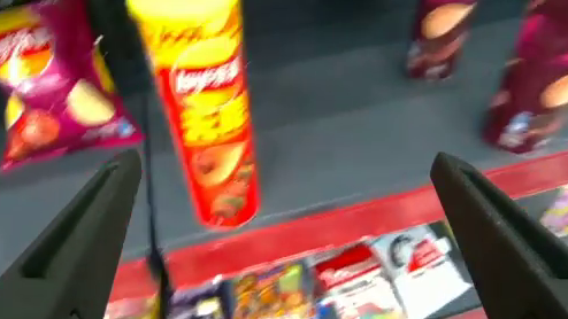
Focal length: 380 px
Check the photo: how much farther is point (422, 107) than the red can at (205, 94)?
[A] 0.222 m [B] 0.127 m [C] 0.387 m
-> [A]
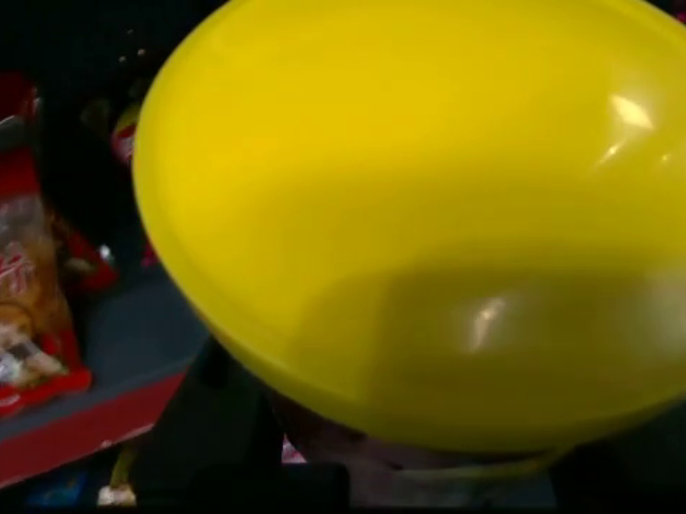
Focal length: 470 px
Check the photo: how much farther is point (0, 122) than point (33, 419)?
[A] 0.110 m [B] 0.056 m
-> [A]
